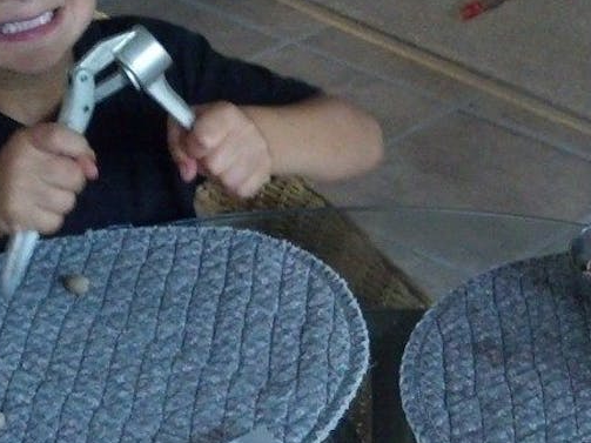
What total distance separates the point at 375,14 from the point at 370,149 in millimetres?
1716

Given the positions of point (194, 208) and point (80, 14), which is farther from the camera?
point (194, 208)

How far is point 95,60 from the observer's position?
3.51 feet

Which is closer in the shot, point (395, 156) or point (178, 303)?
point (178, 303)

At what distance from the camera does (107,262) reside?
114 cm

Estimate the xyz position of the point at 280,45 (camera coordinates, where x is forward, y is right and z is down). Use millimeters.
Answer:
(2968, -29, -338)

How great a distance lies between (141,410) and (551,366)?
0.87 ft

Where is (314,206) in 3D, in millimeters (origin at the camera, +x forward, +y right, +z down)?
(1422, 18, -14)

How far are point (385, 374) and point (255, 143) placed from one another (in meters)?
0.24

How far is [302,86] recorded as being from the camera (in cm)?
141

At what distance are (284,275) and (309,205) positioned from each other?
0.35 meters

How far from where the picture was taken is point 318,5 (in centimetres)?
312

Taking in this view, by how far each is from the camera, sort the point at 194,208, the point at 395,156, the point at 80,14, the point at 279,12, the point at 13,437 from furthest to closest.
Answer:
the point at 279,12, the point at 395,156, the point at 194,208, the point at 80,14, the point at 13,437

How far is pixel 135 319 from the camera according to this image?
108 centimetres

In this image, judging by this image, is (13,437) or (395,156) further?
(395,156)

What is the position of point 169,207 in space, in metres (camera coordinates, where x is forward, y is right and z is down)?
(1.41, -0.11, -0.01)

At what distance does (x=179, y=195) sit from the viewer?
1.41 m

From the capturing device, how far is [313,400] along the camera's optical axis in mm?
979

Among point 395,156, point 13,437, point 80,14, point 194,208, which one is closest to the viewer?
point 13,437

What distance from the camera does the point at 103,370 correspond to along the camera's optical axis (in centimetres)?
103

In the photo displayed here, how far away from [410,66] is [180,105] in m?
1.81

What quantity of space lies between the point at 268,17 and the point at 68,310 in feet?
6.71

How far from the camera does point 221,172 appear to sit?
1166 mm
